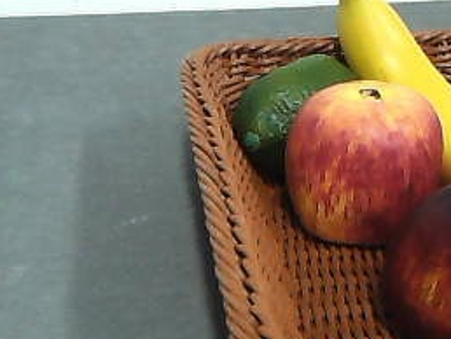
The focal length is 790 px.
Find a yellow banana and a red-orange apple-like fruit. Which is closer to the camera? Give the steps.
Yellow banana: at (381, 48), depth ~ 41.1 cm
Red-orange apple-like fruit: at (366, 135), depth ~ 32.9 cm
Comparison: 32.9 < 41.1
Closer: red-orange apple-like fruit
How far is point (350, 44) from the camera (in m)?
0.424
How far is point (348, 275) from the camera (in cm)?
34.7
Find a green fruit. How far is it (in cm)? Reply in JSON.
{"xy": [264, 112], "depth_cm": 39.3}
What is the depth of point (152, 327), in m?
0.333
